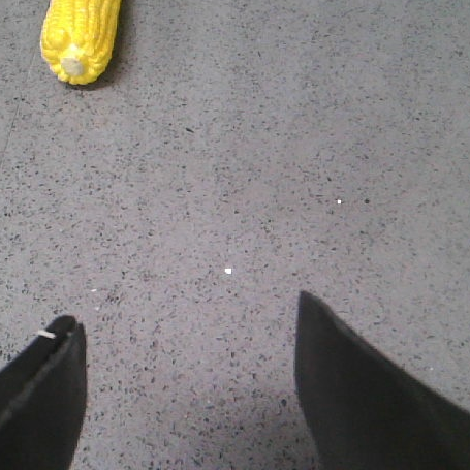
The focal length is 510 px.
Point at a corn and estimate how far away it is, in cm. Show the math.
Position in the image: (77, 36)
Opposite edges: (44, 20), (115, 32)
Apparent span = √((115 - 44)² + (32 - 20)²) = 72 px
Actual span ≈ 4.9 cm
Depth = focal length · actual span / apparent span = 510 · 4.9 / 72 = 34.7 cm
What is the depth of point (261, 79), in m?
0.383
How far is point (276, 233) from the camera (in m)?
0.306
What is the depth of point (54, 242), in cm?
30.1
